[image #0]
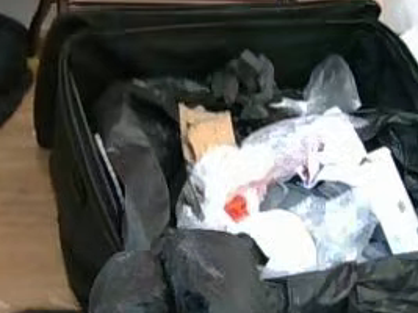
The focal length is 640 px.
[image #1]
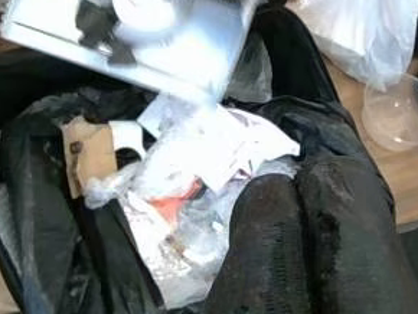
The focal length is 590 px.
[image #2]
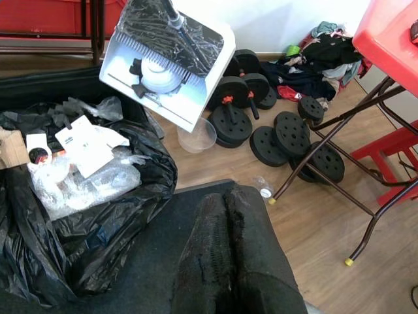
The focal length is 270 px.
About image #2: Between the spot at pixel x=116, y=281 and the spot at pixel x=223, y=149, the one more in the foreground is the spot at pixel x=116, y=281.
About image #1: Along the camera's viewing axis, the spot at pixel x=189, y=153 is 0.805 metres out.
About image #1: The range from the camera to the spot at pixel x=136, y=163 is 0.794 metres.
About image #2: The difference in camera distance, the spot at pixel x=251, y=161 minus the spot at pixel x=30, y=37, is 0.371 metres.
